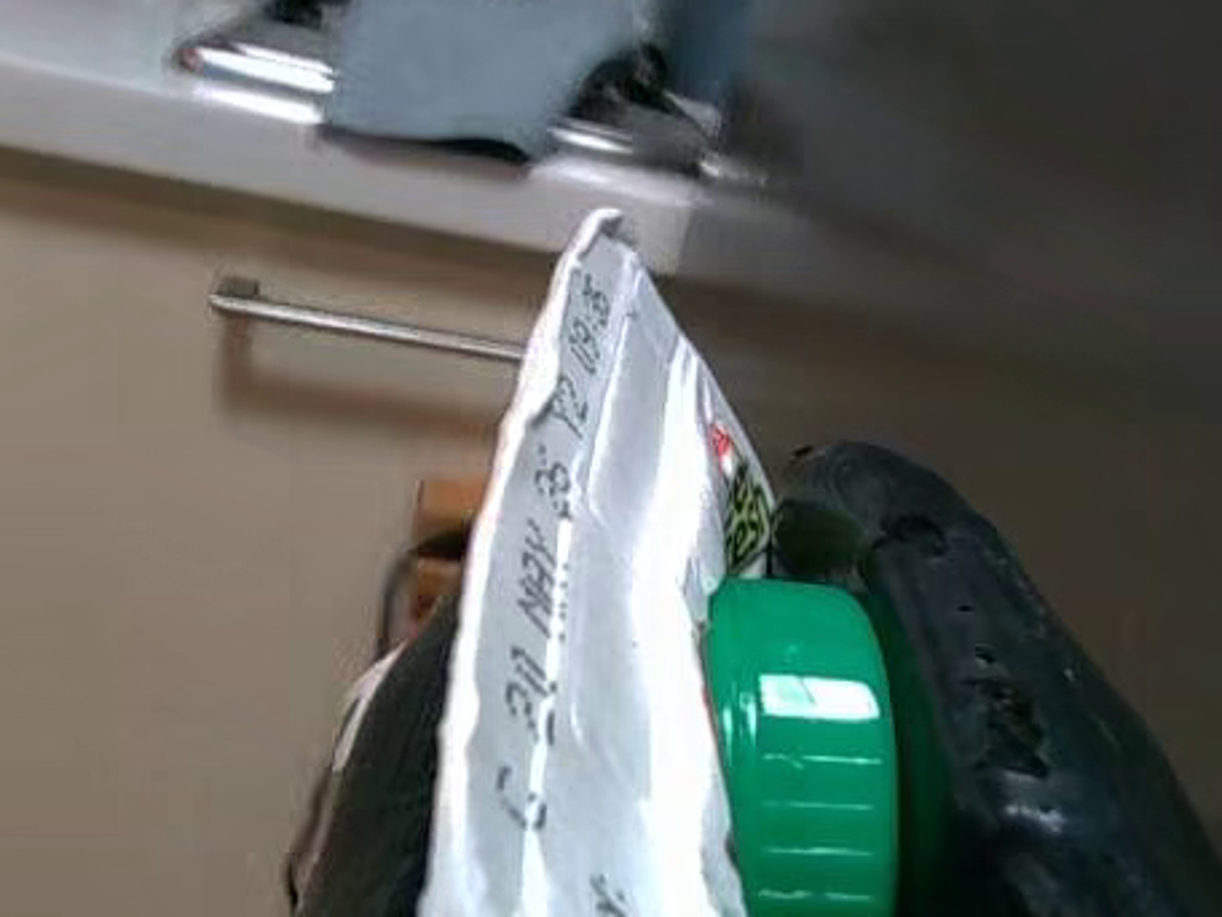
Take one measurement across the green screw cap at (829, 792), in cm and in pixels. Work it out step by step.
Physical size: about 1.0 cm
Edge pixels: (730, 808), (897, 782)
Size in pixels = sqrt((897 - 730)^2 + (808 - 782)^2) = 169 px
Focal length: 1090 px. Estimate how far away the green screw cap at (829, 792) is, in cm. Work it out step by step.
Distance from the camera = focal length * physical size / size in pixels = 1090 * 1.0 / 169 = 6.4 cm
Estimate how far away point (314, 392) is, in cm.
52.6
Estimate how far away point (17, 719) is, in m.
0.59
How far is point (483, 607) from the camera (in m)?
0.06
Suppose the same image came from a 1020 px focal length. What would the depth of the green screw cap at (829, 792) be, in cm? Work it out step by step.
Distance from the camera = focal length * physical size / size in pixels = 1020 * 1.0 / 169 = 6.0 cm
